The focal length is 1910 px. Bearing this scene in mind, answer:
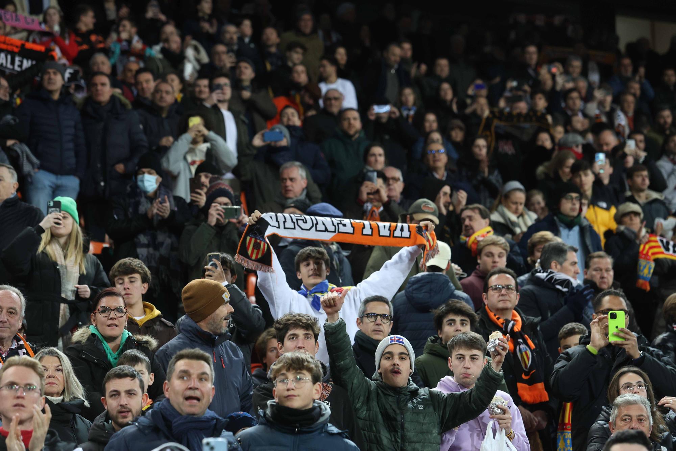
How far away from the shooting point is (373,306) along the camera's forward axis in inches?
504

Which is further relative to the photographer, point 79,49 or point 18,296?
point 79,49

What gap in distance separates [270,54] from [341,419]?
15822 millimetres

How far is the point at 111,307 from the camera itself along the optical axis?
12.2 metres

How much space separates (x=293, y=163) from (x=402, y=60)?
9934 millimetres

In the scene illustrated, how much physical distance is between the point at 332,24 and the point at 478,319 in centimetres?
1707

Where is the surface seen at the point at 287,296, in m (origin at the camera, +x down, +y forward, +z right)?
(0.51, 13.76, -0.36)

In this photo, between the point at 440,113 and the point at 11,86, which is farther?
the point at 440,113

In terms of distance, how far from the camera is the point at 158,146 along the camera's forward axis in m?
20.1

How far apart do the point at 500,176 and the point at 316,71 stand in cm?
373

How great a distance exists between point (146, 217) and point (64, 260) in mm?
2605

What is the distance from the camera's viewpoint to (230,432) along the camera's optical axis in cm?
962

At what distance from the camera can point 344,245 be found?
63.4ft

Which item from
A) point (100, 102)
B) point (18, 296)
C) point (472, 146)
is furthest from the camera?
point (472, 146)

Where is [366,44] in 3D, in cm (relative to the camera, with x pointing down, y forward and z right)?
(-288, 3027, 45)

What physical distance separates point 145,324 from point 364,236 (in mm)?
1915

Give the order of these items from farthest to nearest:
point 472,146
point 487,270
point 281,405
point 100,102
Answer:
1. point 472,146
2. point 100,102
3. point 487,270
4. point 281,405

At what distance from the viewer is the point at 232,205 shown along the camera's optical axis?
1709 centimetres

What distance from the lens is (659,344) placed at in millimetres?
14766

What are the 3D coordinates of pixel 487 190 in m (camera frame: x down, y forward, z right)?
(-0.43, 23.55, 1.84)

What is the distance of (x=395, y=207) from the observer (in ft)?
63.9

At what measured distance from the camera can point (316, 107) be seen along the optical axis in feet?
81.0

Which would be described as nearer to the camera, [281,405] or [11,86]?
[281,405]
